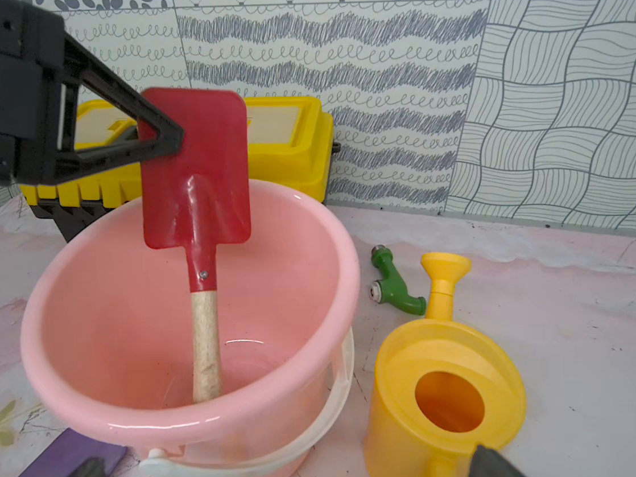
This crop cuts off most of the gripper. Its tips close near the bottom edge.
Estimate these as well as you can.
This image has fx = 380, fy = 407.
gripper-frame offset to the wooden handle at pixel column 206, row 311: left: 5.1 cm, down: 4.6 cm, forward: 13.6 cm
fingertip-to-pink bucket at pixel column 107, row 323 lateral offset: left: 14.4 cm
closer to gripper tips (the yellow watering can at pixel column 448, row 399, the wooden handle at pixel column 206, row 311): the wooden handle
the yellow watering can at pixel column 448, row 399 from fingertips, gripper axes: right: 11.2 cm, down: 11.4 cm, forward: 13.6 cm
